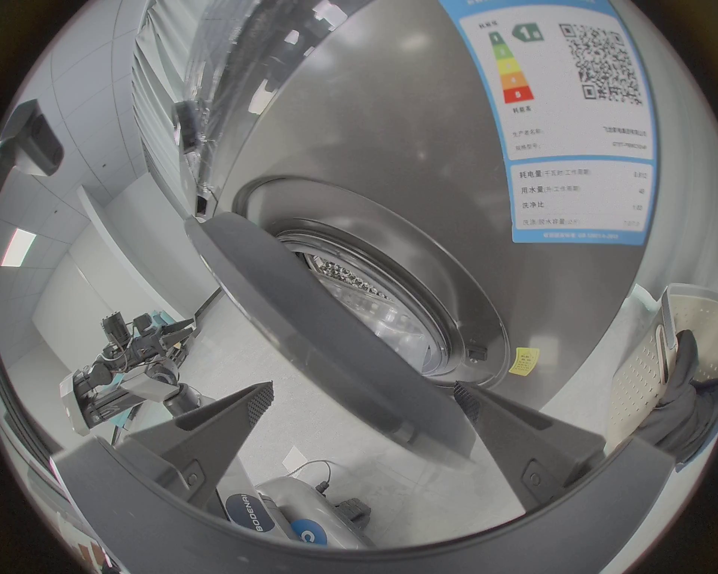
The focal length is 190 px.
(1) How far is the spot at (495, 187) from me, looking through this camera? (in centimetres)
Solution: Approx. 6.3 cm.
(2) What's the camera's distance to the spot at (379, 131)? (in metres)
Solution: Approx. 0.071 m.
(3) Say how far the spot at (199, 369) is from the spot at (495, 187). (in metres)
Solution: Approx. 2.281 m.
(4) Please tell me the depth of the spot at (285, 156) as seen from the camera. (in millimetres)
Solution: Approx. 109 mm.
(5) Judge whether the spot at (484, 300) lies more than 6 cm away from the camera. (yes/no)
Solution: Yes.
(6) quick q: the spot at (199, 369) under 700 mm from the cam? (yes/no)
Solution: No.
